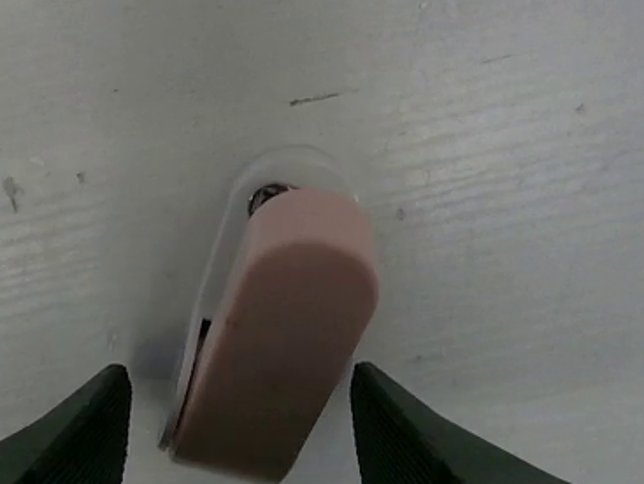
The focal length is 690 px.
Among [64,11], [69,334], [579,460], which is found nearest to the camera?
[64,11]

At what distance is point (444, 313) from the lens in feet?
0.504

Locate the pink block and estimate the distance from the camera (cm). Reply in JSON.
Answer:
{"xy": [276, 334], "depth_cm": 10.8}

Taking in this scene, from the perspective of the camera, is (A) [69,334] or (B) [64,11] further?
(A) [69,334]

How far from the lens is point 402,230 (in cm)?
14.6

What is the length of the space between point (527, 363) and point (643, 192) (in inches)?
1.73

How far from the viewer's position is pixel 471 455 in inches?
3.66

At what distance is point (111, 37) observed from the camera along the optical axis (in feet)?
0.413

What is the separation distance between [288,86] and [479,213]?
0.154ft

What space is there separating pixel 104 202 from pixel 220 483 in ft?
0.246

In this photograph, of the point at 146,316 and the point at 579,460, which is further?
the point at 579,460

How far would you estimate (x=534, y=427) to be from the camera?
0.167 m

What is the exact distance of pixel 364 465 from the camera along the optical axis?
136mm

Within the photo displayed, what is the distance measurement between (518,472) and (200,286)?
0.258 feet

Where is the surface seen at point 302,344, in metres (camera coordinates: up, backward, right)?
(-0.016, -0.109, -0.003)

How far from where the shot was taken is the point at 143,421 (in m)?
0.156

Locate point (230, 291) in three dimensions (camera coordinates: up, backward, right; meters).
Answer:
(-0.008, -0.108, -0.015)

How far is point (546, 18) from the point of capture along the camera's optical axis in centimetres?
13.4
